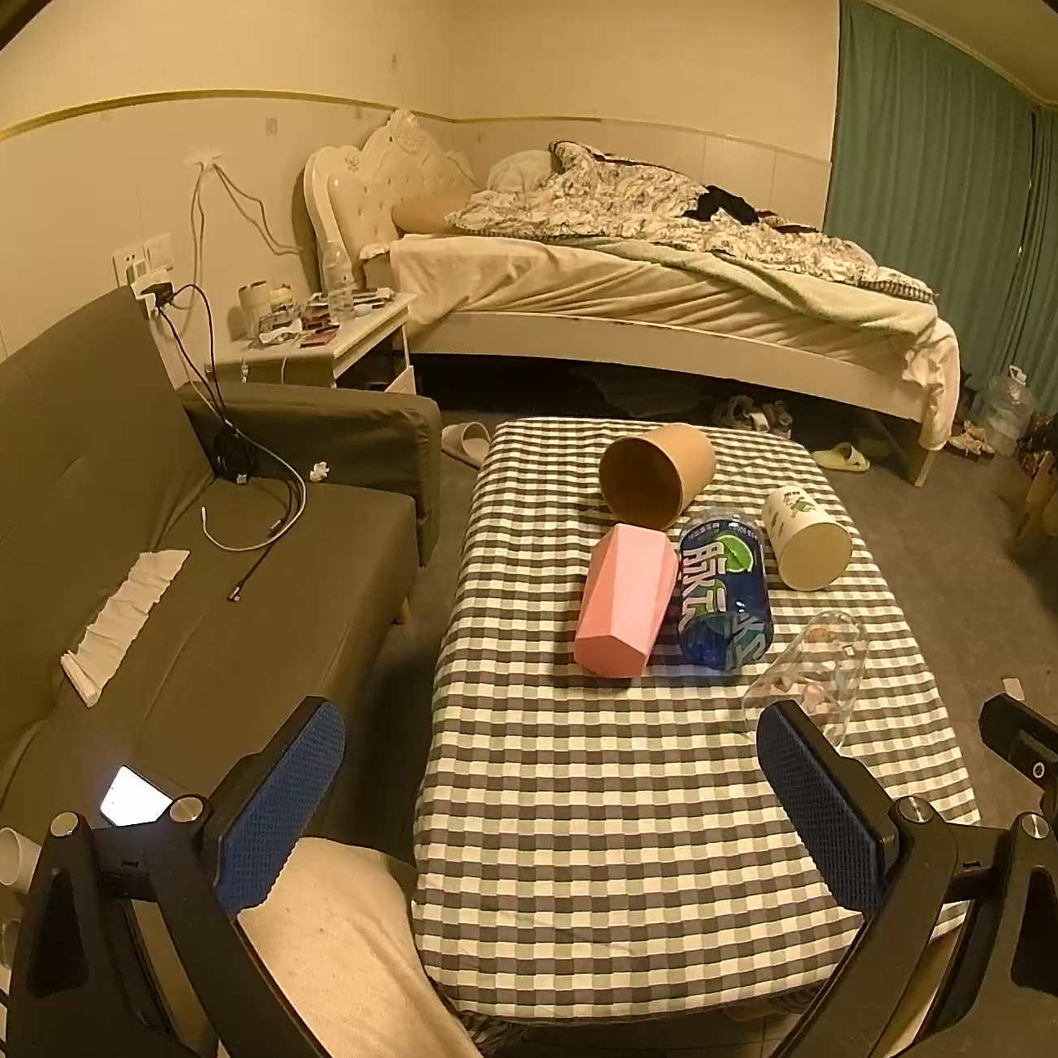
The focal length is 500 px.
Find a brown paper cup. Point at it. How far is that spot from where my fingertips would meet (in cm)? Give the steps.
Where the fingertips would meet: at (548, 689), depth ~ 13.1 cm
Brown paper cup: at (656, 475), depth ~ 45.4 cm
Forward = object depth - fingertip depth = 45.4 - 13.1 = 32.3 cm
Right of the fingertips ~ 9.9 cm
Down from the fingertips ~ -11.2 cm
Straight-line distance = sqrt(forward**2 + right**2 + down**2) = sqrt(32.3**2 + 9.9**2 + (-11.2)**2) = 35.6 cm
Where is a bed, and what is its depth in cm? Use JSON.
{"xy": [650, 279], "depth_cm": 124.7}
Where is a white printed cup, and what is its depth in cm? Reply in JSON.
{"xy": [807, 538], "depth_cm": 37.4}
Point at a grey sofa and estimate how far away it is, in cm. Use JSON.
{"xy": [118, 532], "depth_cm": 62.7}
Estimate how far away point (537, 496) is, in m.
0.482
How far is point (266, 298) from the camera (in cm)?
96.9
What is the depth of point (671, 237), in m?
1.250
